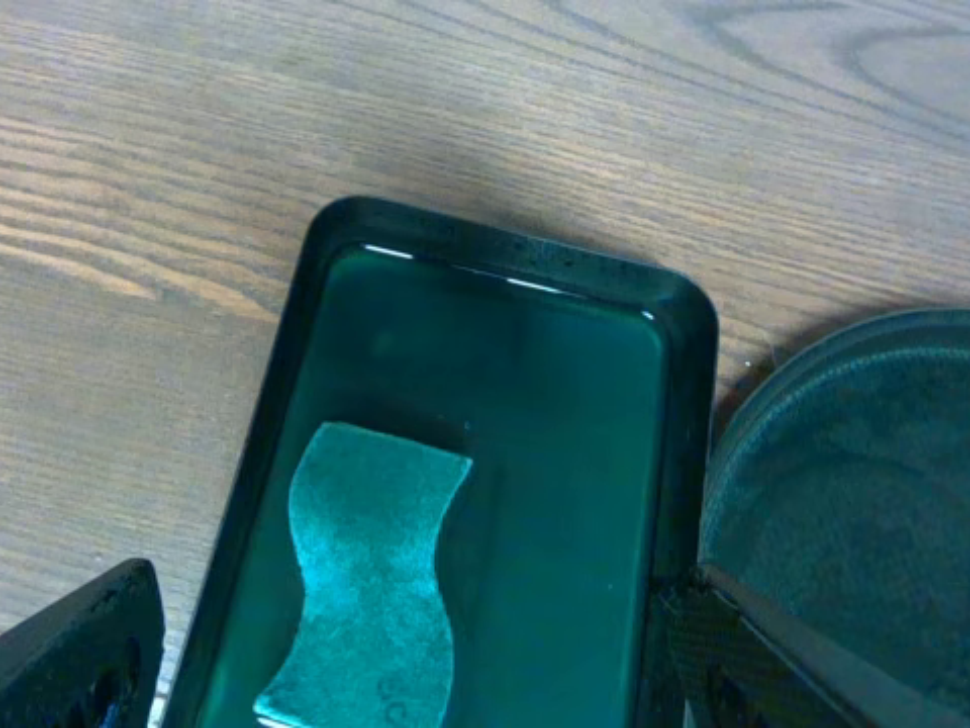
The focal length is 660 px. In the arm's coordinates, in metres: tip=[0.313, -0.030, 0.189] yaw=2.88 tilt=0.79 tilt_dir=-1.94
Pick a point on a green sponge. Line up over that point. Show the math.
Green sponge: at (366, 670)
Where the gripper would land: (365, 590)
Error right in the picture ≈ 0.002 m
Error up in the picture ≈ -0.028 m
Picture right, in the arm's axes = (cos(yaw), sin(yaw)) = (cos(2.88), sin(2.88)) = (-0.966, 0.259)
Picture up, in the arm's axes = (-sin(yaw), cos(yaw)) = (-0.259, -0.966)
Move = error right · picture right + error up · picture up = 0.002 · (-0.966, 0.259) + (-0.028) · (-0.259, -0.966) = (0.005, 0.028) m
Goal = tip + move = (0.313, -0.030) + (0.005, 0.028) = (0.318, -0.002) m
Distance to move = √(0.005² + 0.028²) = 0.028 m
Lined up already (within 0.02 m)? 0.028 ≥ 0.02, so no
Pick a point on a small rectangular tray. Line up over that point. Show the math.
Small rectangular tray: at (506, 346)
Where the gripper would land: (365, 590)
Error right in the picture ≈ 0.066 m
Error up in the picture ≈ 0.114 m
Picture right, in the arm's axes = (cos(yaw), sin(yaw)) = (cos(2.88), sin(2.88)) = (-0.966, 0.259)
Picture up, in the arm's axes = (-sin(yaw), cos(yaw)) = (-0.259, -0.966)
Move = error right · picture right + error up · picture up = 0.066 · (-0.966, 0.259) + 0.114 · (-0.259, -0.966) = (-0.093, -0.093) m
Goal = tip + move = (0.313, -0.030) + (-0.093, -0.093) = (0.220, -0.123) m
Distance to move = √((-0.093)² + (-0.093)²) = 0.132 m
Lined up already (within 0.02 m)? 0.132 ≥ 0.02, so no
